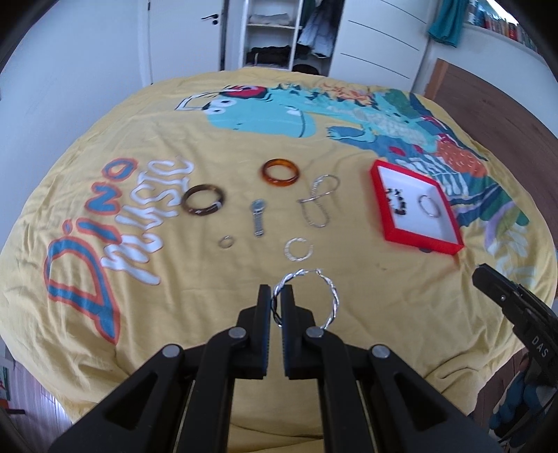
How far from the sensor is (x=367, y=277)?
300mm

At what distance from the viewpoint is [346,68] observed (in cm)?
117.1

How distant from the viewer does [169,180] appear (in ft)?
1.21

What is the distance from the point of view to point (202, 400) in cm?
4.5

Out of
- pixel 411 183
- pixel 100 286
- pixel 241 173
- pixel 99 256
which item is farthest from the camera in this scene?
pixel 411 183

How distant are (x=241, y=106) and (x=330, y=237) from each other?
0.54 meters

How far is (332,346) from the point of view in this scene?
0.07 metres

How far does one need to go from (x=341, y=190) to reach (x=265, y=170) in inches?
6.10

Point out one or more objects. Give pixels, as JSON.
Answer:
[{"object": "dark bangle", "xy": [203, 200]}, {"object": "twisted silver hoop", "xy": [326, 299]}, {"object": "wardrobe", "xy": [275, 31]}, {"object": "amber bangle", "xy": [279, 172]}, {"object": "chain", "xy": [314, 198]}]

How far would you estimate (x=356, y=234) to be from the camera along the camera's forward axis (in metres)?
0.35

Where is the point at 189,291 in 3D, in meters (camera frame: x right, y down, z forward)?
(-0.113, 0.073, 0.255)

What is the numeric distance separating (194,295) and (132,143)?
1.537 ft

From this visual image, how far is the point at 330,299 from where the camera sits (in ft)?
0.91

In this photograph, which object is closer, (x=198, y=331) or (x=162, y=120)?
(x=198, y=331)

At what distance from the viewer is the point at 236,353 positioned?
0.07 m

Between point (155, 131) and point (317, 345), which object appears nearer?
point (317, 345)

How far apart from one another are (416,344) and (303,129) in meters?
0.57

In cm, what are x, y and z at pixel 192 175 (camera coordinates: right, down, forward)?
(-16.5, -11.7, 38.9)
